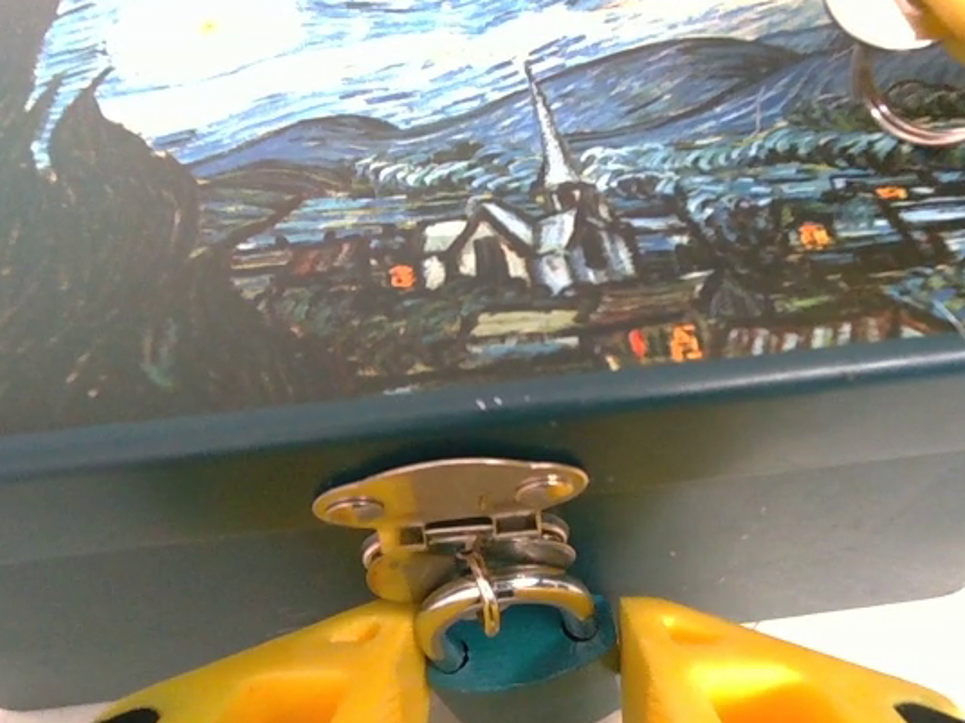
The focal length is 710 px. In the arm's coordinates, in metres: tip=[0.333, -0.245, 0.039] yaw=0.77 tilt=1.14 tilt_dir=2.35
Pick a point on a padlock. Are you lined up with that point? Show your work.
Padlock: at (522, 695)
Where the gripper would land if it went straight down: (524, 636)
Error right in the image ≈ -0.001 m
Error up in the image ≈ -0.008 m
Image right, in the arm's axes = (cos(yaw), sin(yaw)) = (cos(0.77), sin(0.77)) = (0.718, 0.696)
Image up, in the arm's axes = (-sin(yaw), cos(yaw)) = (-0.696, 0.718)
Move = error right · image right + error up · image up = -0.001 · (0.718, 0.696) + (-0.008) · (-0.696, 0.718) = (0.005, -0.006) m
Goal = tip + move = (0.333, -0.245) + (0.005, -0.006) = (0.338, -0.251) m
Length of the move = √(0.005² + (-0.006)²) = 0.008 m
Lined up (within 0.02 m)? 0.008 < 0.02, so yes
